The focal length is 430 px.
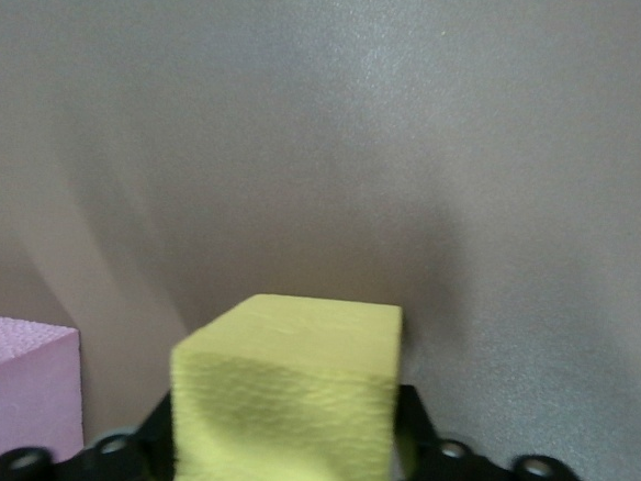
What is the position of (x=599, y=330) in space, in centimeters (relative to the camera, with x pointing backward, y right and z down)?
(-14.7, 9.8, 3.1)

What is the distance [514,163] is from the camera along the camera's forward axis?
0.476ft

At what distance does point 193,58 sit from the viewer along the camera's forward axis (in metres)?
0.16

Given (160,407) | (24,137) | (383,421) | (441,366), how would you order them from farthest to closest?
(24,137) → (441,366) → (160,407) → (383,421)

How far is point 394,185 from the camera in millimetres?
154

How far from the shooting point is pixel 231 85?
6.37 inches

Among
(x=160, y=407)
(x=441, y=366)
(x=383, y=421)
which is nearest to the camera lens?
(x=383, y=421)

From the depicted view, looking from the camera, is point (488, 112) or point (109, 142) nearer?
point (488, 112)

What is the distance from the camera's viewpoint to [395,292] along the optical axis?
0.526 feet

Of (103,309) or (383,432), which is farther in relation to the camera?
(103,309)

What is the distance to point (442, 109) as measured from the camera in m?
0.15

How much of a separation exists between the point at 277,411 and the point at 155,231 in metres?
0.10

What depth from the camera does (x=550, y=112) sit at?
141 millimetres

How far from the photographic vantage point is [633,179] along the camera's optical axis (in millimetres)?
138

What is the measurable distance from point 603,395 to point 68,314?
0.22 m

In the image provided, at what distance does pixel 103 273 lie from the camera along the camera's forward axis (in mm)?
186

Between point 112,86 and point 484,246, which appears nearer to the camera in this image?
point 484,246

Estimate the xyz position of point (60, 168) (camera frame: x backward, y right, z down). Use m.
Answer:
(-0.183, -0.112, -0.031)

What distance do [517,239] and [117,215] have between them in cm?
15.8

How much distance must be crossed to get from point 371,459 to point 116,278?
136mm

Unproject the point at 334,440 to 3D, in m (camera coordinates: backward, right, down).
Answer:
(-0.103, 0.003, 0.049)

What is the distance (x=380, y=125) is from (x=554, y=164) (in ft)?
0.20

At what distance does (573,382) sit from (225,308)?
0.14 meters
